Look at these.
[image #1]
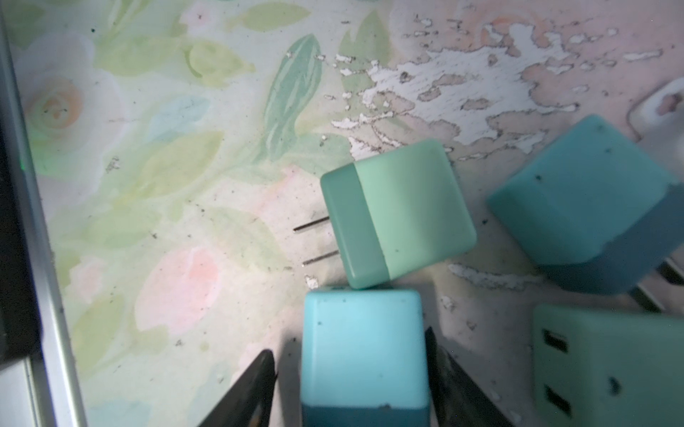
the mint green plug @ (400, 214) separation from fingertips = 58 mm
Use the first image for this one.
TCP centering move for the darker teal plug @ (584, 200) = Right 77 mm and up 59 mm
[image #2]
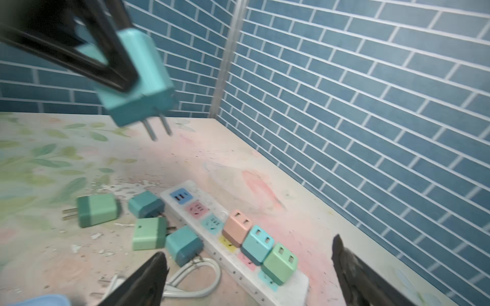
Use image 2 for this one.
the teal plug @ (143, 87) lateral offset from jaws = Left 64 mm
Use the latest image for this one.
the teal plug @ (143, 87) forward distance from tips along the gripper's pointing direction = 52 mm
